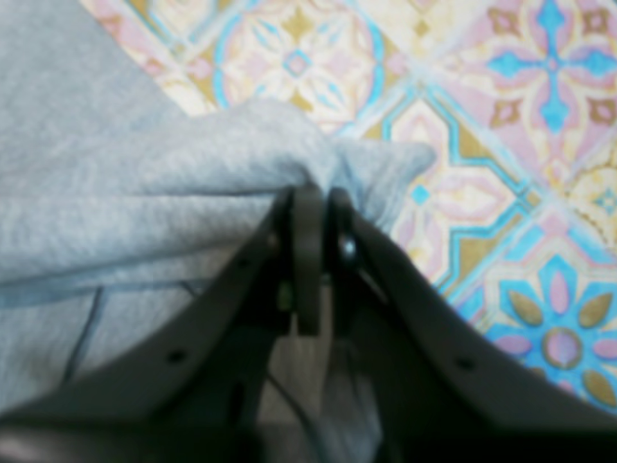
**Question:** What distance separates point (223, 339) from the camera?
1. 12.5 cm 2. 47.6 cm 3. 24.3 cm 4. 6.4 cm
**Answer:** 4

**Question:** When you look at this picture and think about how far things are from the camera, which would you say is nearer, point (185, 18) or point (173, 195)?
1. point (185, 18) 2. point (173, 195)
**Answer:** 2

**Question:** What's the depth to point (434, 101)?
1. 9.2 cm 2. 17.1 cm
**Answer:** 2

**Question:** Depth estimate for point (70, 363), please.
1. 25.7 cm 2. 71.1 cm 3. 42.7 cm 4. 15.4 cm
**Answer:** 4

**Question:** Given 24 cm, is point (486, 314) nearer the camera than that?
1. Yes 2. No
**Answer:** 1

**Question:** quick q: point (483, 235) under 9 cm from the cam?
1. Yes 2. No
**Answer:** 2

